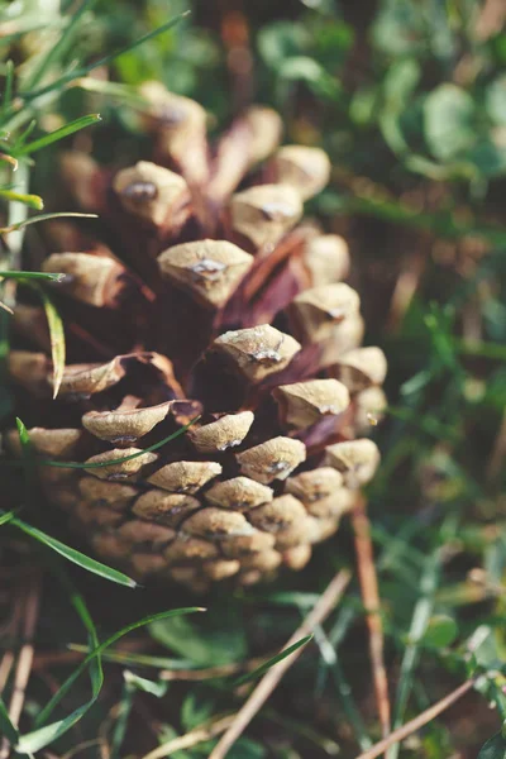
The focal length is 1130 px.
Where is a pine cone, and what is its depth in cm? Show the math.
Position in the image: (206, 357)
Endpoints: (195, 103), (206, 585)
Apparent span = sqrt((206 - 195)^2 + (585 - 103)^2) = 482 px
True span ≈ 7.8 cm
Depth = focal length * true span / apparent span = 1130 * 7.8 / 482 = 18.3 cm
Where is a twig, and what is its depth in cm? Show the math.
Position in the image: (372, 610)
Endpoints: (359, 499), (385, 736)
Apparent span = sqrt((385 - 359)^2 + (736 - 499)^2) = 238 px
True span ≈ 4.4 cm
Depth = focal length * true span / apparent span = 1130 * 4.4 / 238 = 20.9 cm
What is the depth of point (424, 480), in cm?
23.1
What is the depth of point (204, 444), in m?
0.172
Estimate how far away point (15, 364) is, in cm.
18.9
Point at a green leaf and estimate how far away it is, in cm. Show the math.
Position in the image: (68, 721)
Endpoints: (20, 752), (190, 607)
Apparent span = sqrt((190 - 20)^2 + (752 - 607)^2) = 223 px
True span ≈ 3.4 cm
Depth = focal length * true span / apparent span = 1130 * 3.4 / 223 = 17.2 cm
